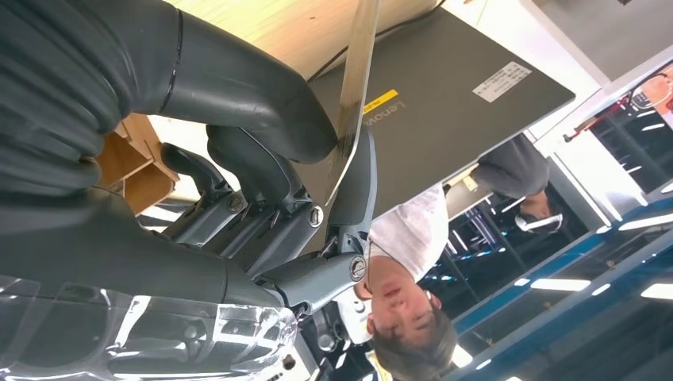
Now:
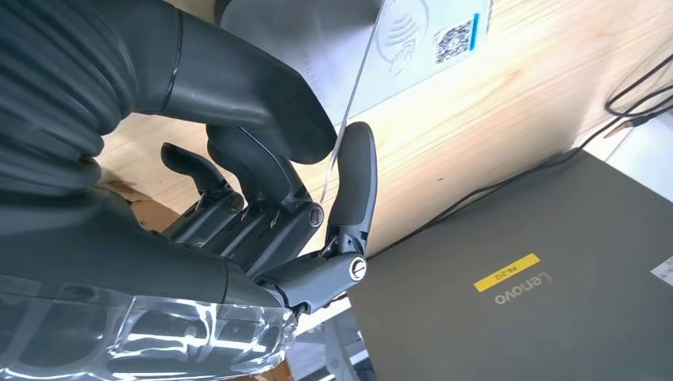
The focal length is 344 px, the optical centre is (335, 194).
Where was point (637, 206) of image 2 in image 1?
[474, 47]
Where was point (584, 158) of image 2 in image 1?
[443, 15]
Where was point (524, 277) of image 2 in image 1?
[384, 107]
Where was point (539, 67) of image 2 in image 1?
out of view
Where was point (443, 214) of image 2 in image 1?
[325, 66]
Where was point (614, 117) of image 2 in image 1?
out of view
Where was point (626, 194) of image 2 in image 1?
[468, 39]
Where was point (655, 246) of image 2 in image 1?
[479, 74]
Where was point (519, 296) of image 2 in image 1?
[379, 121]
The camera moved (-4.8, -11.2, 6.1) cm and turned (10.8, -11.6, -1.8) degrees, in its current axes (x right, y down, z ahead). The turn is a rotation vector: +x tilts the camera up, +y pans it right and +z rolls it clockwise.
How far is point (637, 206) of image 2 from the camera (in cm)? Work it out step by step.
In image 1: (474, 47)
Lens distortion: small
Without the rotation = (474, 47) rotated by (-10.8, 11.6, 1.8) degrees = (555, 113)
Disparity in y = 113 − 206 = -93 px
Pixels from centre = 113 − 194 = -81 px
Depth = (focal length × move down − pixels from centre × move ahead) ÷ disparity = (344 × (-11.2) − (-81) × 6.1) ÷ (-93) = (-3852.8 − (-494.1)) ÷ (-93) = -3358.7 ÷ (-93) = 36.1 cm
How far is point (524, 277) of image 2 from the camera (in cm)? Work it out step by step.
In image 1: (384, 107)
Lens distortion: small
Without the rotation = (384, 107) rotated by (-10.8, 11.6, 1.8) degrees = (458, 174)
Disparity in y = 174 − 277 = -103 px
Pixels from centre = 174 − 194 = -20 px
Depth = (focal length × move down − pixels from centre × move ahead) ÷ disparity = (344 × (-11.2) − (-20) × 6.1) ÷ (-103) = (-3852.8 − (-122)) ÷ (-103) = -3730.8 ÷ (-103) = 36.2 cm
